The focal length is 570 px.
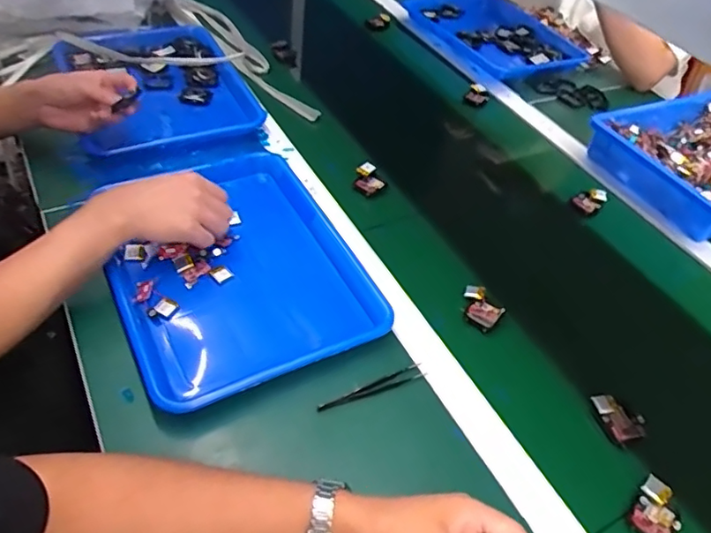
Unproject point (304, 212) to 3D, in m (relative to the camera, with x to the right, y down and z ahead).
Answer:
(-0.062, -0.066, 0.690)

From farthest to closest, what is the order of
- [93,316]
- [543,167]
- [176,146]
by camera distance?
1. [543,167]
2. [176,146]
3. [93,316]

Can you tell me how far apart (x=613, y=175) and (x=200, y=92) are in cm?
62.7

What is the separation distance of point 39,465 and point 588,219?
2.259 feet

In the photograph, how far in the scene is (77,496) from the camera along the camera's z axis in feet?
1.284

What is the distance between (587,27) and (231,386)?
1089 millimetres

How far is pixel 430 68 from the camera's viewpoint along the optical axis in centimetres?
121.9

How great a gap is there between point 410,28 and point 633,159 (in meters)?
0.531

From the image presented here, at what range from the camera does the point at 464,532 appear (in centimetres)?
40.6

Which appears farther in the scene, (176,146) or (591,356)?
(591,356)

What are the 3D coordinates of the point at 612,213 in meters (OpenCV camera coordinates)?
(0.351, -0.073, 0.773)

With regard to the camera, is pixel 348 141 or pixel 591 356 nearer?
pixel 348 141

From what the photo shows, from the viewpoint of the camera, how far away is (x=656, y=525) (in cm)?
47.7

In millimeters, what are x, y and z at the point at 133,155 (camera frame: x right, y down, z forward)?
(-289, -144, 740)

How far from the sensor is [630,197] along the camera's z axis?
31.48 inches

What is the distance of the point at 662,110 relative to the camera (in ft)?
3.027

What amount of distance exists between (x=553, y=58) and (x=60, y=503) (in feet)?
3.242

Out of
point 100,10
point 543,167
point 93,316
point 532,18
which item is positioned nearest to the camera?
point 93,316

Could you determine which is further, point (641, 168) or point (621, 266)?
point (621, 266)

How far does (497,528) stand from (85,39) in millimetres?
922

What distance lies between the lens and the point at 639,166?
31.53 inches

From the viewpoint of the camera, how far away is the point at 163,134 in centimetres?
76.2

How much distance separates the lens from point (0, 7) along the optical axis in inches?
33.05
